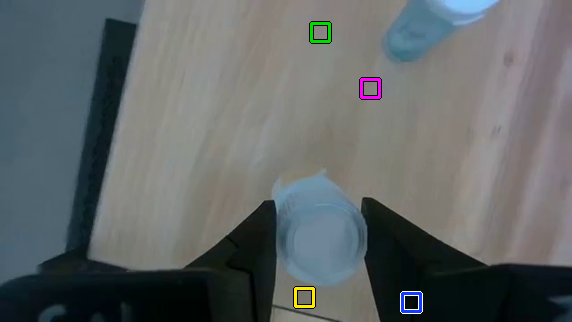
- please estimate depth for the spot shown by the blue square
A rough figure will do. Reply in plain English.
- Seen from the camera, the spot shown by the blue square lies at a depth of 7 cm.
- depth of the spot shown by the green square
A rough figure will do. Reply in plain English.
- The spot shown by the green square is at a depth of 16 cm.
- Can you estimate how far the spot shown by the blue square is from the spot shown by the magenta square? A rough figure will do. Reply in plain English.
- The Euclidean distance from the spot shown by the magenta square to the spot shown by the blue square measures 12 cm.
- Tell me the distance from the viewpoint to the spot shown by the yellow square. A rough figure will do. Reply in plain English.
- The spot shown by the yellow square lies at roughly 16 cm from the camera.
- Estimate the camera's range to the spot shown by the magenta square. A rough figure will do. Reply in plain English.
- Seen from the camera, the spot shown by the magenta square lies at a depth of 16 cm.
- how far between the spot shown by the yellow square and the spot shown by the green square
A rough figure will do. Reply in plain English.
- A straight line from the spot shown by the yellow square to the spot shown by the green square would be 15 cm long.
